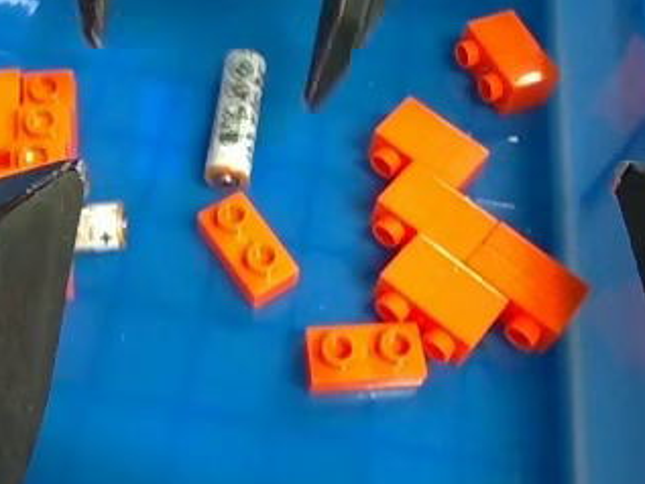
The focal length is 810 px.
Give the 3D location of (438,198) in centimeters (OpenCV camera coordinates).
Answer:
(3.2, -1.2, 22.4)

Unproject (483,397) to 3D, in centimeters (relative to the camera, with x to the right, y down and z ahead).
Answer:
(4.1, 3.9, 21.4)

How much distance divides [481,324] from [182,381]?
0.252 feet

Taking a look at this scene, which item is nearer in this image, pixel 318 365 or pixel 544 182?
pixel 318 365

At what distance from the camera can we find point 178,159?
23.7 centimetres

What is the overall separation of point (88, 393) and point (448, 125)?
0.406 ft

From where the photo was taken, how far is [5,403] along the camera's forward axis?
0.247 ft

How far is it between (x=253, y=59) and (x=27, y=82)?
0.221 feet

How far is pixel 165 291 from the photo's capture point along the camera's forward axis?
21.8 centimetres

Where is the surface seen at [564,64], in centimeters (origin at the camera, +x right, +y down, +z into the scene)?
(7.9, -5.9, 26.2)

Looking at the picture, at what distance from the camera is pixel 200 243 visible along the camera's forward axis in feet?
0.741

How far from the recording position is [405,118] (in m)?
0.236

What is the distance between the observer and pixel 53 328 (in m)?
0.090

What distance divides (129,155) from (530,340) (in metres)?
0.123

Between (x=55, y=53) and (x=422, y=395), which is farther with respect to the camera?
(x=55, y=53)

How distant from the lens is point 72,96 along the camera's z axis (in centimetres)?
23.0

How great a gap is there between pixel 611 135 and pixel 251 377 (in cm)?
11.6

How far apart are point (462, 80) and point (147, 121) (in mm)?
102

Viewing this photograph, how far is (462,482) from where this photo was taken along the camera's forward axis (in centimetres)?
20.4

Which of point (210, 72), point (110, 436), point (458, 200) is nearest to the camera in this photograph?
point (110, 436)

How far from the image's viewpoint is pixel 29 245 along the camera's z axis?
82 millimetres

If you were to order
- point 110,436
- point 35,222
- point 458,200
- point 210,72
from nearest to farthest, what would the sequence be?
point 35,222 < point 110,436 < point 458,200 < point 210,72

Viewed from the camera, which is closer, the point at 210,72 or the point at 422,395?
the point at 422,395
